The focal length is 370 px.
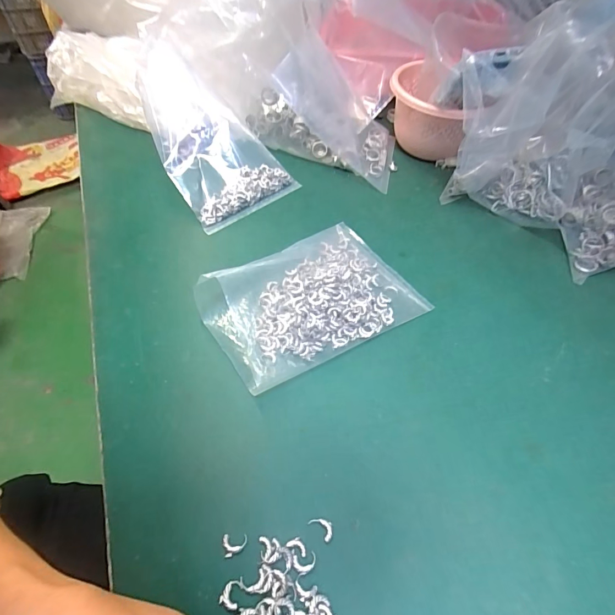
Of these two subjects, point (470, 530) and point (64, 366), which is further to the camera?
point (64, 366)

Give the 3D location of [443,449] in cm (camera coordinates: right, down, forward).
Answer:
(10.6, 11.1, 28.6)

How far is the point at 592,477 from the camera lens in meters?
0.283

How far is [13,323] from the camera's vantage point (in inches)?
47.59

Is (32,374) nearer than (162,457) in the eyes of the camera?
No

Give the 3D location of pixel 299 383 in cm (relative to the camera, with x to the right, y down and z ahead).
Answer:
(-0.7, 6.4, 31.1)

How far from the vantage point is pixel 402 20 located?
0.544 meters

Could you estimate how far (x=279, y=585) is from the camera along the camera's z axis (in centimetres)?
22.8

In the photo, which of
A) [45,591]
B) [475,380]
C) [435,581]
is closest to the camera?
[45,591]

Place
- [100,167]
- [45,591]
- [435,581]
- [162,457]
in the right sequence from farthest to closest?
[100,167] > [162,457] > [435,581] > [45,591]

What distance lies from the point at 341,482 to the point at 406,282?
210mm

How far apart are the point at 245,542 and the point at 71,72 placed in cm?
65.0

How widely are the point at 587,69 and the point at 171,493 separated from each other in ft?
1.655

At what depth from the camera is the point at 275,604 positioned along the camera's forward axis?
22.2cm

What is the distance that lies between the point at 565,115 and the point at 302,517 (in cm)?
44.5

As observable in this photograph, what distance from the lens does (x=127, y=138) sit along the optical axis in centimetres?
53.6

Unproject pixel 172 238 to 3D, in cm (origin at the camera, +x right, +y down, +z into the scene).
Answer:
(-15.1, -7.7, 41.0)

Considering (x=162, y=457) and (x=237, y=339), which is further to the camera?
(x=237, y=339)

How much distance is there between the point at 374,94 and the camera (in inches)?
21.30

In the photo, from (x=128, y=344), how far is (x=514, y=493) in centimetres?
33.4

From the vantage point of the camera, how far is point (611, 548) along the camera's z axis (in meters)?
0.255

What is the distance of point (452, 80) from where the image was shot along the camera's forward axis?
401mm

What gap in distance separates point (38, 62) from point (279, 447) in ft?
7.528
